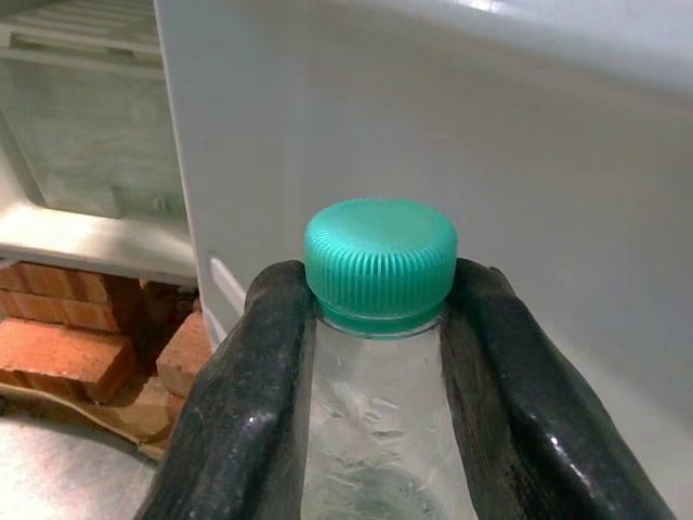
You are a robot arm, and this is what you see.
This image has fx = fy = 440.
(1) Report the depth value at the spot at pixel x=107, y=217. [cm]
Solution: Roughly 64.3 cm from the viewpoint.
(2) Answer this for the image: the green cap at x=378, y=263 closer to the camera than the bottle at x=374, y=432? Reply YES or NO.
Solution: YES.
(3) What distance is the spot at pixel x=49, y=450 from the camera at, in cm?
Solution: Roughly 63.6 cm from the viewpoint.
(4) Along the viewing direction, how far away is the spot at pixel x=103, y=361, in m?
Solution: I'd estimate 0.669 m.
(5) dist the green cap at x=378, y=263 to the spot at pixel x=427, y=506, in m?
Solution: I'd say 0.077 m.
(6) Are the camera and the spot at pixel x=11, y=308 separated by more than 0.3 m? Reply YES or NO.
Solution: YES.
